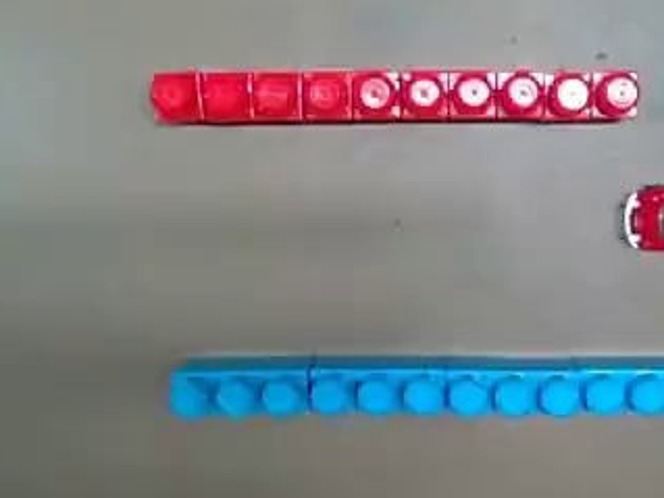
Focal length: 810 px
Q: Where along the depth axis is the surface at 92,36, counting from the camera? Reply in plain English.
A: Depth: 58.6 cm.
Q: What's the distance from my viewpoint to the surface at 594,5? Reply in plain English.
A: That's 54.1 cm.
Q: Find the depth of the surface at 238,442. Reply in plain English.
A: It's 61.6 cm away.
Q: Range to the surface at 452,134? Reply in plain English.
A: Its depth is about 56.5 cm.
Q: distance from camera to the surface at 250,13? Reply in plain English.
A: Somewhere near 57.1 cm.
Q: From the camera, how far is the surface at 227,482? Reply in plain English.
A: 62.1 cm from the camera.
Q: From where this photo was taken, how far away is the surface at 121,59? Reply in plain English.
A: About 58.6 cm from the camera.
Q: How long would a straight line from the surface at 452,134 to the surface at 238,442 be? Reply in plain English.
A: 27.9 cm
